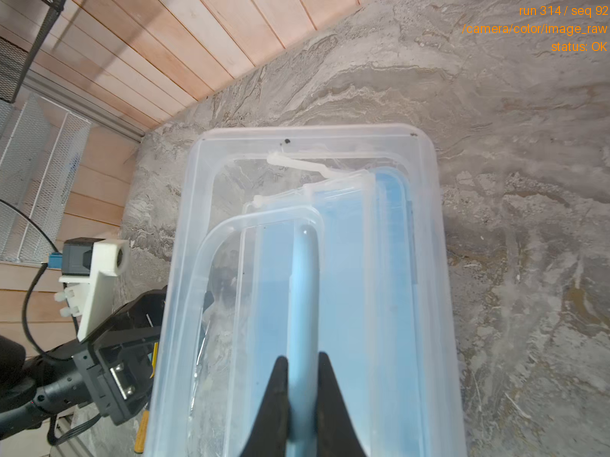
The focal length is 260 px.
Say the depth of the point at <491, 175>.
23.5cm
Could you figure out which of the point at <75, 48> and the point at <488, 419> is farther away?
the point at <75, 48>
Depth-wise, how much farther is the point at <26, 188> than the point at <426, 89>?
23.2cm
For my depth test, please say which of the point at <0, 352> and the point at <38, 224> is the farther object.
the point at <38, 224>
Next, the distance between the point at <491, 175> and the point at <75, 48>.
77.9cm
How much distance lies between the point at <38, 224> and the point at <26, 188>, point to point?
7.9cm
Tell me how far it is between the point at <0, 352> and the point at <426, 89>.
46.3cm
